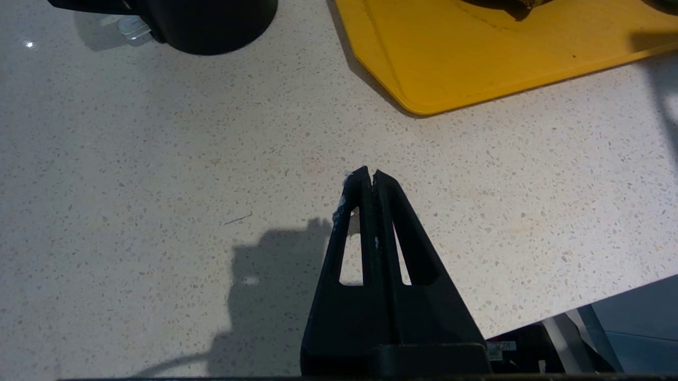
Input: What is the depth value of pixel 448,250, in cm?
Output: 29.2
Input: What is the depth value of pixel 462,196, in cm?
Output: 30.8
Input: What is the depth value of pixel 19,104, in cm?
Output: 34.5
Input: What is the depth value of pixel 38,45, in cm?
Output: 36.8
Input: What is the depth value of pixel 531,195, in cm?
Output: 30.7
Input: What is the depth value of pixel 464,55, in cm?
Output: 35.5
